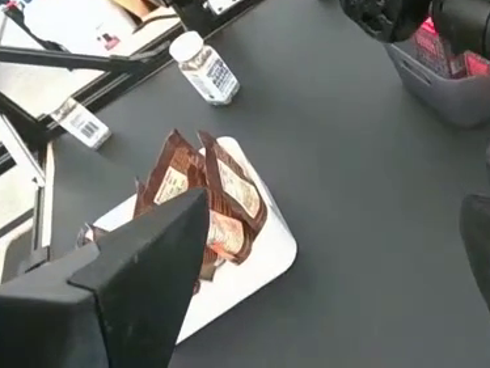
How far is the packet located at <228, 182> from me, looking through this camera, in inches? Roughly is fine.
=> Its depth is about 15 inches.
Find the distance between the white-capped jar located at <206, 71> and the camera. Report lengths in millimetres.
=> Looks like 573 millimetres.
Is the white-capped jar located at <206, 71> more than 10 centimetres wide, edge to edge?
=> No
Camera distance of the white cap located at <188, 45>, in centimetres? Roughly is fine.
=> Its depth is about 56 centimetres.
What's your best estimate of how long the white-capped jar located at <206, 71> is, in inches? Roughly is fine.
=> I'd put the white-capped jar located at <206, 71> at 4 inches.
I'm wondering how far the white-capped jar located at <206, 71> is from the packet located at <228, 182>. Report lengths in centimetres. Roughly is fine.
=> Looks like 24 centimetres.
